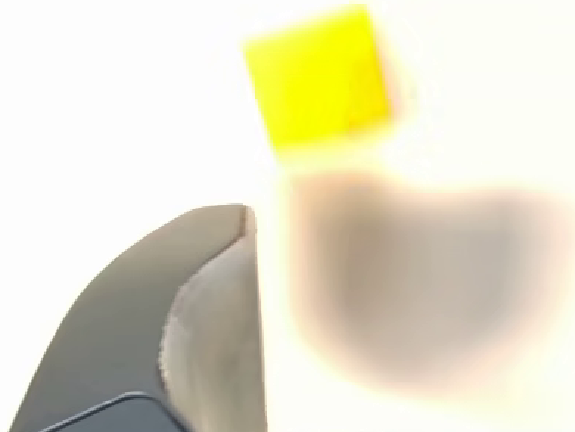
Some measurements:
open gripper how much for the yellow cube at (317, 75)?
Just about 4.7 centimeters.
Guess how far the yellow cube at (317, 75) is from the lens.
It's roughly 21.3 centimeters from the lens.
